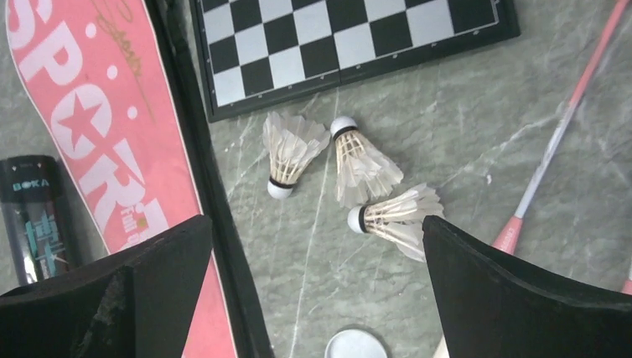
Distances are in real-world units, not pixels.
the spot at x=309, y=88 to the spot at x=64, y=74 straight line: 0.36 m
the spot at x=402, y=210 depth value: 0.31 m
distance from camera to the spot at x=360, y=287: 0.37 m
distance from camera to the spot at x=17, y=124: 0.56 m
